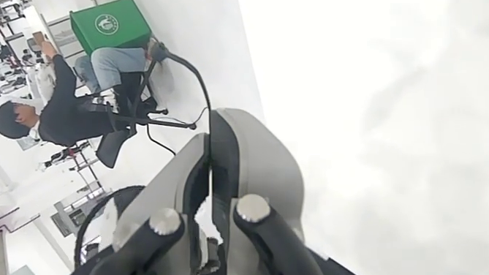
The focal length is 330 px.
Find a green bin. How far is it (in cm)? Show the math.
Pixel: (112, 25)
Edges: (76, 37), (144, 19)
Size in pixels = √((144 − 76)² + (37 − 19)²) = 70 px
Physical size ≈ 47.5 cm
Distance = focal length × physical size ÷ size in pixels = 330 × 47.5 ÷ 70 = 223.9 cm
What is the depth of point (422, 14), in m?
0.271
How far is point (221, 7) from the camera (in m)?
1.534
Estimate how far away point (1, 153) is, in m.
6.440
